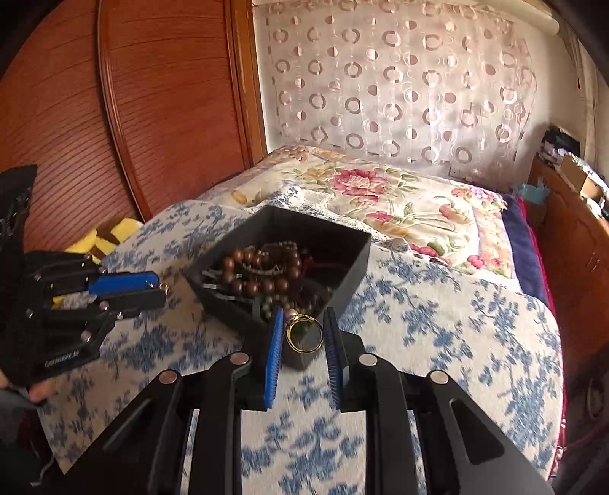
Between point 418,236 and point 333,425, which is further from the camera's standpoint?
point 418,236

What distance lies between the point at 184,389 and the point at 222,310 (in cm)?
12.1

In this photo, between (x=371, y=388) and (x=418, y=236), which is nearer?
(x=371, y=388)

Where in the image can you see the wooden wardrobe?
(114, 95)

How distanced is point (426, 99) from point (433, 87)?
127 mm

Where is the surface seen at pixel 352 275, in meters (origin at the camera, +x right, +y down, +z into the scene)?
(0.041, 0.015, 0.192)

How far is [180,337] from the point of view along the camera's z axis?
8.03 inches

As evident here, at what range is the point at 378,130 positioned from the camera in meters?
1.657

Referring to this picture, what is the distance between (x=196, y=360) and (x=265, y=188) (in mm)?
888

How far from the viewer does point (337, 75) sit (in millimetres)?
1474

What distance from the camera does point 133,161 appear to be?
666 mm

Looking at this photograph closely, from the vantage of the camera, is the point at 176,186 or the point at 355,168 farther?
the point at 355,168

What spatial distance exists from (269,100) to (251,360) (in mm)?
2360

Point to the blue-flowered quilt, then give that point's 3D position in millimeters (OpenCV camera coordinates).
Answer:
(438, 324), at (132, 66, 195)

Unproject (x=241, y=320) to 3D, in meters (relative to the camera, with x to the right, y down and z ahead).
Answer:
(-0.047, 0.048, 0.169)

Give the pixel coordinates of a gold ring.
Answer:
[305,333]

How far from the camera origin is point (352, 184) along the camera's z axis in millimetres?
1031

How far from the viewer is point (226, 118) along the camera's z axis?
1027 millimetres

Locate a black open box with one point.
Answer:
(354, 263)

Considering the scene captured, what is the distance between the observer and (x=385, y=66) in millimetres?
1261

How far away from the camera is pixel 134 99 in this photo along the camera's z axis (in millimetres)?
554

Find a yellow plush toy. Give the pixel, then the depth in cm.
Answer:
(110,236), 50.3 cm

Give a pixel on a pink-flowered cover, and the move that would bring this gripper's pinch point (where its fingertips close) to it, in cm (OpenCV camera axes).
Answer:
(400, 198), offset (41.7, -28.9, 79.9)
